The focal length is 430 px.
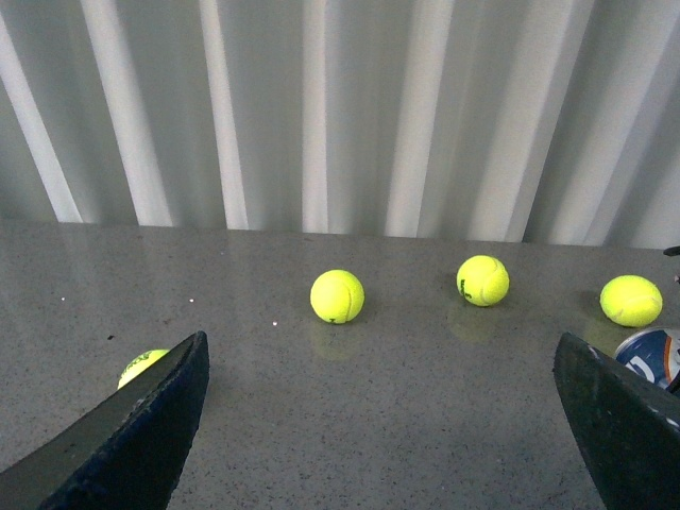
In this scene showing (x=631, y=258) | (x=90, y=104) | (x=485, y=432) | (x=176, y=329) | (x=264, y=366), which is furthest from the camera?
(x=631, y=258)

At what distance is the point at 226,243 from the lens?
710 millimetres

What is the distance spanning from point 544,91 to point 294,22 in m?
0.37

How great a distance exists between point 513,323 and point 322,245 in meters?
0.32

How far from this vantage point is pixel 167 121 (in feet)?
2.18

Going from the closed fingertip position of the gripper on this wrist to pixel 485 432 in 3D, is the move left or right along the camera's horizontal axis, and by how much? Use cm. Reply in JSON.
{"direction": "right", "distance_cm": 13.2}

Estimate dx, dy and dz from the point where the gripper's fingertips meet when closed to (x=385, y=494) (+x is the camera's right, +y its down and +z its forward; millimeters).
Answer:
(29, 174, 251)

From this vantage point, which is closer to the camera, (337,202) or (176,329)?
(176,329)

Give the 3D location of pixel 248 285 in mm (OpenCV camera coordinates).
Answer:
(-130, 34, 606)

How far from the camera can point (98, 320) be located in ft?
1.72

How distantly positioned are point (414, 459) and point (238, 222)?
498mm

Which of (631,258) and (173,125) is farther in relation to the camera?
(631,258)

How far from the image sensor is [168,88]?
0.64 m

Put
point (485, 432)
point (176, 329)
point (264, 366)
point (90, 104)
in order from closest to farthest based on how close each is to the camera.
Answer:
point (485, 432)
point (264, 366)
point (176, 329)
point (90, 104)

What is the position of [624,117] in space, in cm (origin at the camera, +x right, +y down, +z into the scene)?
(42.4, -21.5, 62.6)

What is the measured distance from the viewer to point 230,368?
465mm

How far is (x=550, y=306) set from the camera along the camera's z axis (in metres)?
0.60

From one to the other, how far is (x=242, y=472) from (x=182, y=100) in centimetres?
54.2

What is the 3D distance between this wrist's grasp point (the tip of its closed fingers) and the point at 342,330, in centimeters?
43.2

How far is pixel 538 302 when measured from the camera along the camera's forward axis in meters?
0.60

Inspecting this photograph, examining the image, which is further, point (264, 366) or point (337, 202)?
point (337, 202)

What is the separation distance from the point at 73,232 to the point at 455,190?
65.4cm

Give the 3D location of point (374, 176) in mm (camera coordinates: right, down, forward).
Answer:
(59, -141, 711)

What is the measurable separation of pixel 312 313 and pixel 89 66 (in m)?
0.50

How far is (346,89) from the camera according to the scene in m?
0.62

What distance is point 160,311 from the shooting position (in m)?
0.54

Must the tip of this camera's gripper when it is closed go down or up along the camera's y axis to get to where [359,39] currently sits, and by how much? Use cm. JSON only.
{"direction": "up", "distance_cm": 33.3}
